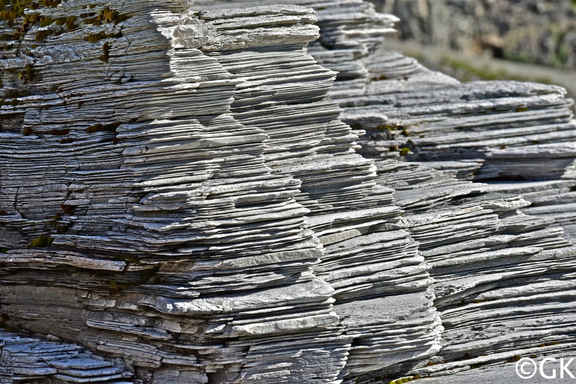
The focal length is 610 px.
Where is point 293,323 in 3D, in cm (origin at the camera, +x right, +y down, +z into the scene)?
(10, 251, 1166)

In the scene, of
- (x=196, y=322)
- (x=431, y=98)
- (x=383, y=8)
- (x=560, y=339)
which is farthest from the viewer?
(x=383, y=8)

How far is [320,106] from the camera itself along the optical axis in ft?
45.3

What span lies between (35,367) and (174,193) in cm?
490

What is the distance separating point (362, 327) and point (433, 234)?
3165mm

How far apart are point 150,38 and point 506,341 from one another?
1042 centimetres

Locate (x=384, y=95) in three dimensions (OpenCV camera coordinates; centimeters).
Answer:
(298, -301, 1903)

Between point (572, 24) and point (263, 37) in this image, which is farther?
point (572, 24)

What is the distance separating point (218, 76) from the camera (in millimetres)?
12445

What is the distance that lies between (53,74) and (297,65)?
527 cm

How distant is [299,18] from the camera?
1347 centimetres

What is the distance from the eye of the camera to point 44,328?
1376cm

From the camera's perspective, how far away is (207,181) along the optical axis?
12070mm

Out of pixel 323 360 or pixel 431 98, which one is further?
pixel 431 98

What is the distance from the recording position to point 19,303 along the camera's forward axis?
1397 centimetres

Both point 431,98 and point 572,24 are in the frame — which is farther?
point 572,24

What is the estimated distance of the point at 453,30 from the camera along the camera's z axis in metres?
53.8

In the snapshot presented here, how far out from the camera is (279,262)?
12000 millimetres

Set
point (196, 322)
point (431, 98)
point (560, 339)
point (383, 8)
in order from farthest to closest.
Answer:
1. point (383, 8)
2. point (431, 98)
3. point (560, 339)
4. point (196, 322)

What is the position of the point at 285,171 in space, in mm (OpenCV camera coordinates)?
(-43, -432, 12930)

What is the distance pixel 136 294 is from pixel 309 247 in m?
3.64

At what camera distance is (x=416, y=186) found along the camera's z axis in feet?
51.0

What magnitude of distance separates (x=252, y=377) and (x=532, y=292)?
7.31 m
